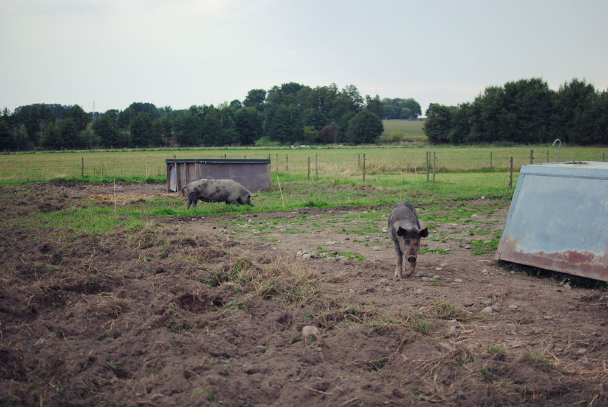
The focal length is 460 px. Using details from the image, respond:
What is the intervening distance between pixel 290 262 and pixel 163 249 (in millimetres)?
2397

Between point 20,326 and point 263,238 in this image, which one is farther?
point 263,238

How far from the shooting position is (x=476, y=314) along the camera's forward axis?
5859 mm

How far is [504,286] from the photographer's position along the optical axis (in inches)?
277

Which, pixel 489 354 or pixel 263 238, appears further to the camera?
pixel 263 238

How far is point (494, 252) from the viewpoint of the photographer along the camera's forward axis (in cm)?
920

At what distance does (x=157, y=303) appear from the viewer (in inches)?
227

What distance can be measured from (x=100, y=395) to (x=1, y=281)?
11.8ft

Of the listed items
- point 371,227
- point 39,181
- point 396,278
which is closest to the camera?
point 396,278

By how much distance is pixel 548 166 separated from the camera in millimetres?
8133

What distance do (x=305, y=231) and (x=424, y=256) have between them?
11.6 feet

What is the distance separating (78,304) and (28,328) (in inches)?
26.1

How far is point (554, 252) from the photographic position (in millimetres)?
7355

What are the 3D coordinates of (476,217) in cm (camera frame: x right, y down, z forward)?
(513, 42, 1355)

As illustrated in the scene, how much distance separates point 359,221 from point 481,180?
14867 millimetres

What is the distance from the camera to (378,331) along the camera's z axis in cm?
502

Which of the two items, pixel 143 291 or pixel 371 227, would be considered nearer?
pixel 143 291

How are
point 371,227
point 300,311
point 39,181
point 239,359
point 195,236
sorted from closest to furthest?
point 239,359 → point 300,311 → point 195,236 → point 371,227 → point 39,181

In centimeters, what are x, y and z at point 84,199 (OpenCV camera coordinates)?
(-865, -17, 1792)

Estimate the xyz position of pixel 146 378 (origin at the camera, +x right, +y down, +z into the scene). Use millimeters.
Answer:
(-1393, 1547, 4039)

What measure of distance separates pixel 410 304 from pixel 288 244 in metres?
4.33

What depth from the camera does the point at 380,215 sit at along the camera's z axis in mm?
14062

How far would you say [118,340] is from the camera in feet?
15.6
